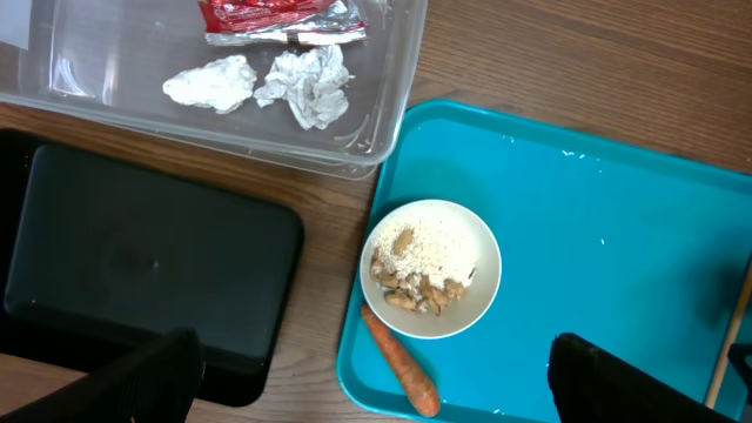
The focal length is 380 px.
- In this camera frame, is the red-and-silver foil wrapper at <282, 18> above or below where the gripper is pointing, i.e. should it move up or down? Answer in JSON.
- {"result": "up"}
- What lateral correction lines the TCP up with the red-and-silver foil wrapper at <282, 18>? In cm, please. Answer in JSON. Count left as positive.
- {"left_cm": 7.4}
- My fingers need to get to the tub at <388, 129>. Left or right, up or down, forward or back, by how much each? In cm, please. Answer in JSON. Use signs: + is left and up and forward.
- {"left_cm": -0.8, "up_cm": 1.0, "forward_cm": 18.1}
- Along the approach axis, how far is the red-and-silver foil wrapper at <282, 18> ahead of the jaws? In cm, please. Answer in JSON.
- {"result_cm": 26.3}
